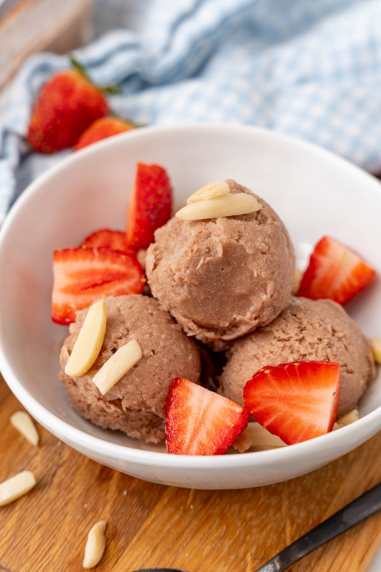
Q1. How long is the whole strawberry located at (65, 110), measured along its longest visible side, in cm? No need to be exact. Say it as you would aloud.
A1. four centimetres

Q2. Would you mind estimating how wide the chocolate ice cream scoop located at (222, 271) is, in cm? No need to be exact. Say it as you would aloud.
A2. five centimetres

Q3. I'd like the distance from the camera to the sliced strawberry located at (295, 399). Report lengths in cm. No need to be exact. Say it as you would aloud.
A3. twenty-two centimetres

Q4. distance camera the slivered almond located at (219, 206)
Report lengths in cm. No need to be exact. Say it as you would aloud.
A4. twenty-three centimetres

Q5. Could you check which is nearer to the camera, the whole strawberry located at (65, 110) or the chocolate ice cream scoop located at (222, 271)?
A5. the chocolate ice cream scoop

